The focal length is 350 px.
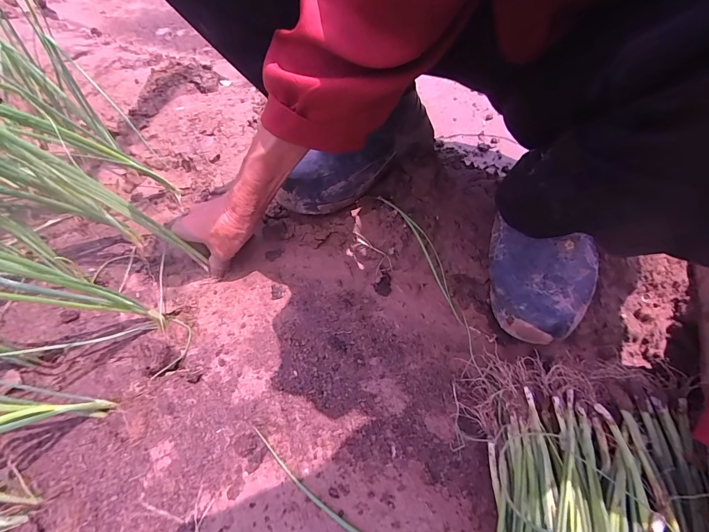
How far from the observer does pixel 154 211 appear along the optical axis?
0.488 meters

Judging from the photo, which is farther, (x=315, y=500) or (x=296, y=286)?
(x=296, y=286)

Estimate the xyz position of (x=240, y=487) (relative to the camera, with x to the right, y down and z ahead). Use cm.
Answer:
(-9.4, 18.4, 29.6)

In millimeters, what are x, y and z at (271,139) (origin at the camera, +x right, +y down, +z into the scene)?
(-74, -113, 315)

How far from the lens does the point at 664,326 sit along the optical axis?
0.350 meters

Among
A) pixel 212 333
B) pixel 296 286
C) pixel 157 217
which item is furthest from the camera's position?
pixel 157 217

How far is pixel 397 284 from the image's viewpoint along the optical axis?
0.413 metres

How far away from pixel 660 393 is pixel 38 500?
53.1 centimetres

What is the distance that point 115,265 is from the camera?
17.09 inches

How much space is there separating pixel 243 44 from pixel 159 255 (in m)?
0.277

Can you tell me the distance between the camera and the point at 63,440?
0.316m

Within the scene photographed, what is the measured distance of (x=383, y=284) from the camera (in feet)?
1.337

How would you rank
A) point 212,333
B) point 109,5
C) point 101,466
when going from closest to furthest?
point 101,466 < point 212,333 < point 109,5

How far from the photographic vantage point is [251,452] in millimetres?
310

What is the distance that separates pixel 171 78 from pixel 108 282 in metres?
0.356

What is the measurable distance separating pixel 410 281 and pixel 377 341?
3.25 inches

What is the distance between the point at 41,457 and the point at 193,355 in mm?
139

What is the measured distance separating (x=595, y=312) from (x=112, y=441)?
48.3 cm

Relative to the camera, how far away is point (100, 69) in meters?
0.605

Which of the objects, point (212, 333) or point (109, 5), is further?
point (109, 5)

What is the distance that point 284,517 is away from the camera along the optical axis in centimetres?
28.3

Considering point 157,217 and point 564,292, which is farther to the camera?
point 157,217

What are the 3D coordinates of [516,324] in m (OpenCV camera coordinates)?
(0.160, 0.057, 0.346)
